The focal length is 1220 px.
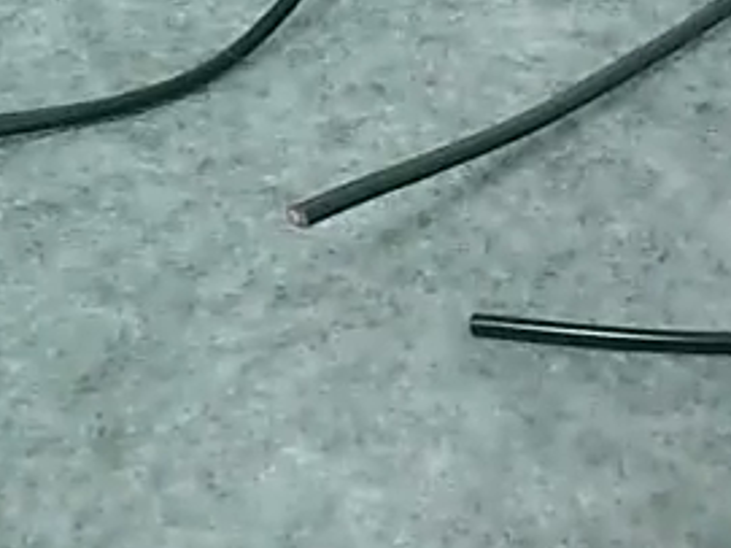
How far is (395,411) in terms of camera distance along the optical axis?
0.176 meters

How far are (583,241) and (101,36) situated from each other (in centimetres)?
8.9

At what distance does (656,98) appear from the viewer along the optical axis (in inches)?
7.89

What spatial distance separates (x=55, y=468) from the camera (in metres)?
0.177

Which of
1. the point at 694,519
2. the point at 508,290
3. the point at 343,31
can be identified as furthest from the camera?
the point at 343,31

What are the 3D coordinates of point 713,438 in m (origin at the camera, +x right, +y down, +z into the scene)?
(0.049, 0.023, 0.168)

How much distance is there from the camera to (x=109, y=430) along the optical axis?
0.179 meters

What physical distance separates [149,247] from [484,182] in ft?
0.172

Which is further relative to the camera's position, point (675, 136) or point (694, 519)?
point (675, 136)

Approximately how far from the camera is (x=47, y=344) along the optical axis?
0.616 ft

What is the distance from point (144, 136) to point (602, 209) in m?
0.074

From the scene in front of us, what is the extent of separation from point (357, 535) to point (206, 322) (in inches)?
1.63

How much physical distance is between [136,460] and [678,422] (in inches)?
3.03

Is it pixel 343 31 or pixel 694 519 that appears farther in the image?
pixel 343 31

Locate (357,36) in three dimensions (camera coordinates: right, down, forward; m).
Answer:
(-0.001, -0.040, 0.213)

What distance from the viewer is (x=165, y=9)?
0.220m

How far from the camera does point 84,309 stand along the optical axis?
0.190 m

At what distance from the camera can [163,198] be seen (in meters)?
0.199

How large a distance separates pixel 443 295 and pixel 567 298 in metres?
0.019

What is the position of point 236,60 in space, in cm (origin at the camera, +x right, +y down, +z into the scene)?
(-2.1, -3.5, 21.2)

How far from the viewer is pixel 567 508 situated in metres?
0.165

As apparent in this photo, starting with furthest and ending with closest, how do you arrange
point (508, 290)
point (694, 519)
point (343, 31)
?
point (343, 31), point (508, 290), point (694, 519)
